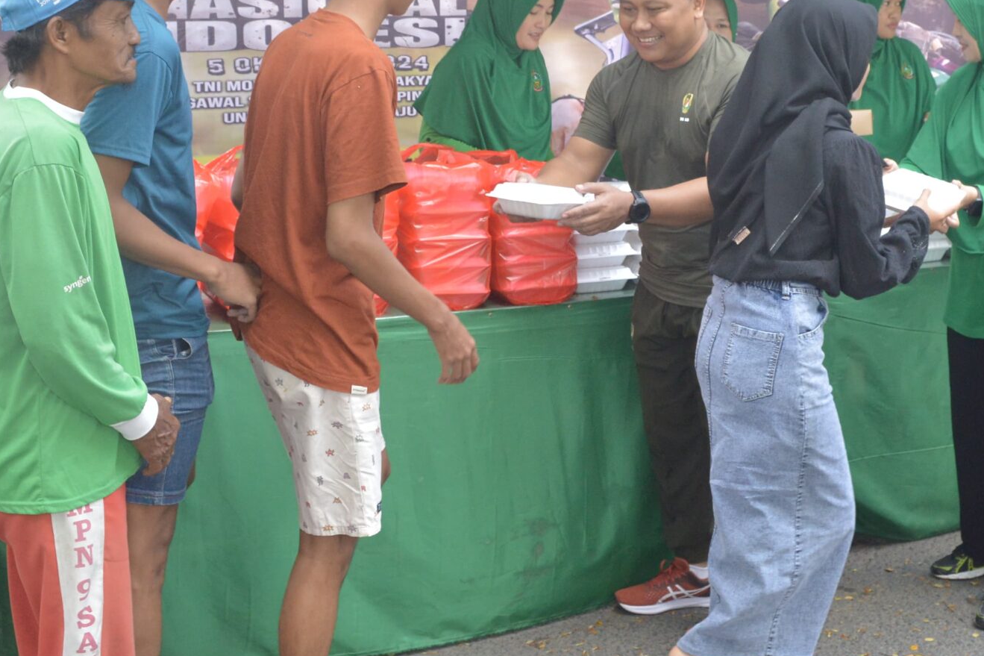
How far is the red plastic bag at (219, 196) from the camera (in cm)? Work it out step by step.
Opposite edges: (234, 146), (228, 261)
Physical span: about 29.1 cm
Span in the image = sqrt((234 - 228)^2 + (261 - 146)^2) = 115 px
Focal length: about 1370 px
Distance = focal length * physical span / span in the image = 1370 * 29.1 / 115 = 346.7 cm
